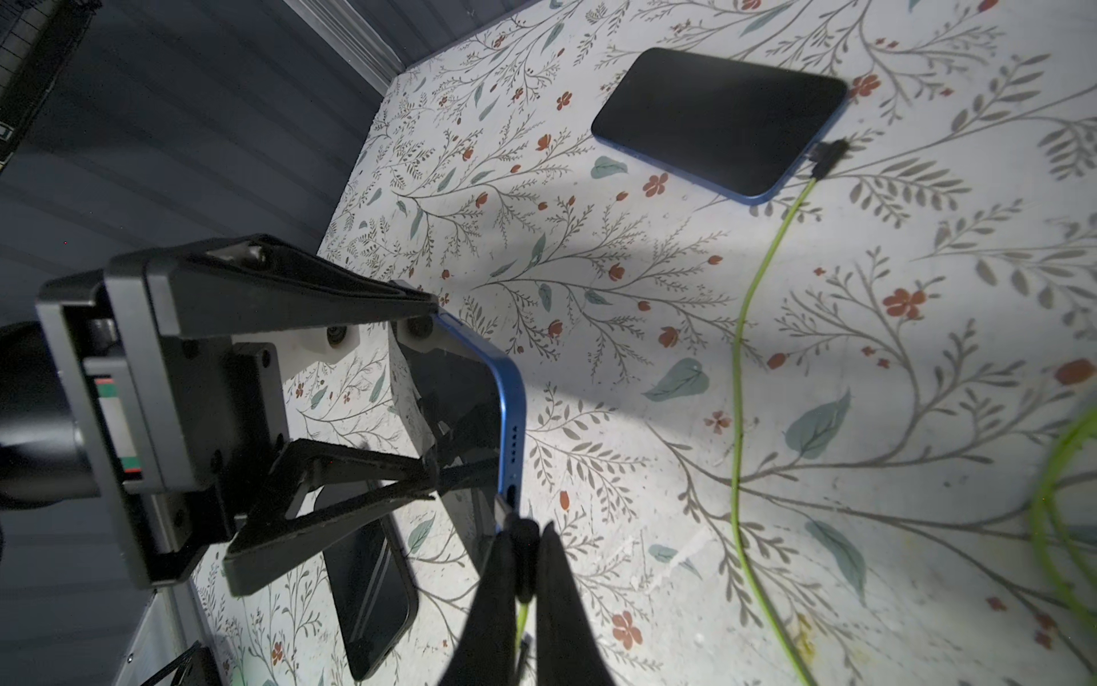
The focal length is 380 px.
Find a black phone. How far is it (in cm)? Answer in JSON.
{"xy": [717, 120], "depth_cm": 23.4}
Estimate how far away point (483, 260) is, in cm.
33.3
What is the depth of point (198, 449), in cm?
11.0
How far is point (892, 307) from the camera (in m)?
0.162
